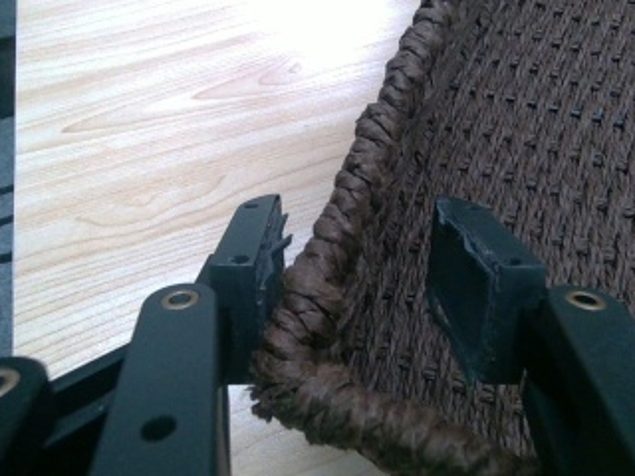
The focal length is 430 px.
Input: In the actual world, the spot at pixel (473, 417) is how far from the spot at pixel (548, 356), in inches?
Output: 4.3 inches
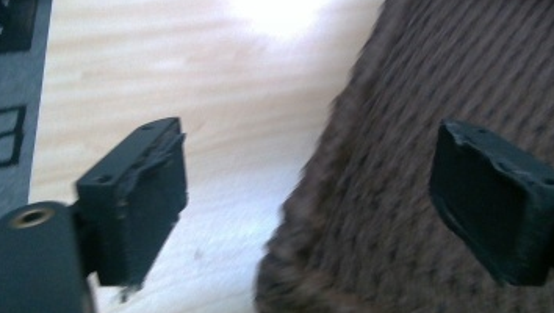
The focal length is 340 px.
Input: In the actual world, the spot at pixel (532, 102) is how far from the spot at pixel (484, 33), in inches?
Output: 3.0 inches
